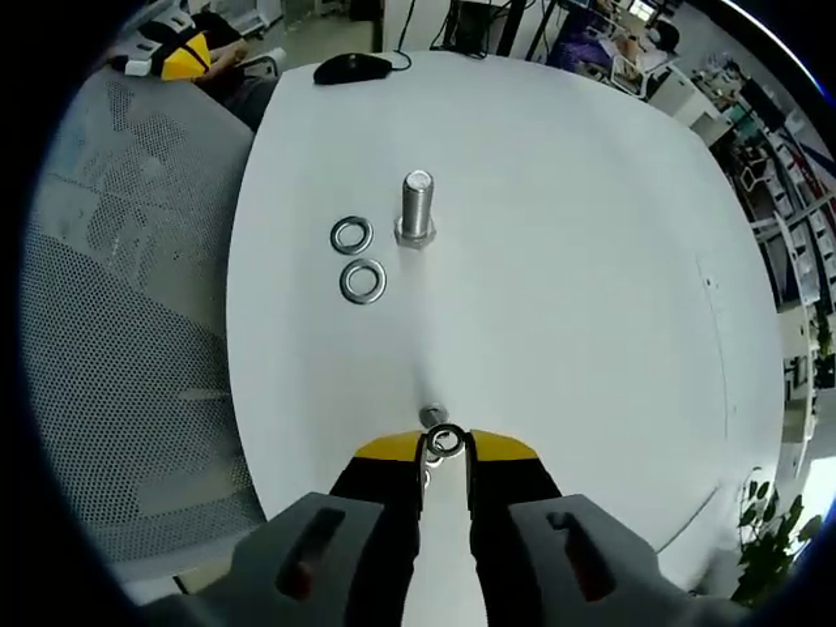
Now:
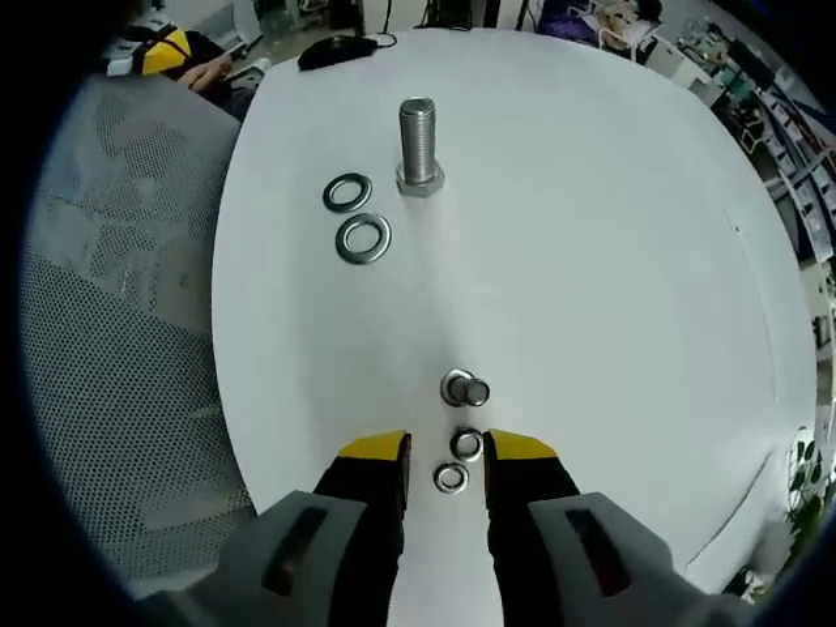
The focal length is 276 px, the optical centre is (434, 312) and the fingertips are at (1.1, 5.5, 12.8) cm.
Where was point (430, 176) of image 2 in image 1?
[424, 233]
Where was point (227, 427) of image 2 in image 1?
[236, 423]
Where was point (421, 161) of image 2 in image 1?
[417, 222]
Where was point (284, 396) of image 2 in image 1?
[289, 404]
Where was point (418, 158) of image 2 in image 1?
[415, 220]
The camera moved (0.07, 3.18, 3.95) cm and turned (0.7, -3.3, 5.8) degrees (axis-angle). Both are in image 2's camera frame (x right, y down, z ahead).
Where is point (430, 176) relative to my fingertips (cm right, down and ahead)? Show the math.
Same point in image 1: (424, 233)
Lens distortion: too large to triangulate
Depth by eye ≈ 16.6 cm
Right of the camera ≈ -0.3 cm
Down from the camera ≈ -8.9 cm
Offset = (right, down, depth) - fingertips = (-0.3, -8.9, 16.6) - (1.1, 5.5, 12.8) = (-1.4, -14.4, 3.8) cm
Would the fingertips close on that exact spot? no
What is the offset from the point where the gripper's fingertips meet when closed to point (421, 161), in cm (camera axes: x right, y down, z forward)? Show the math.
Same point in image 1: (417, 222)
Lens distortion: too large to triangulate
Depth by eye ≈ 15.1 cm
Right of the camera ≈ -0.8 cm
Down from the camera ≈ -9.3 cm
Offset = (right, down, depth) - fingertips = (-0.8, -9.3, 15.1) - (1.1, 5.5, 12.8) = (-1.9, -14.8, 2.3) cm
Would the fingertips close on that exact spot? no
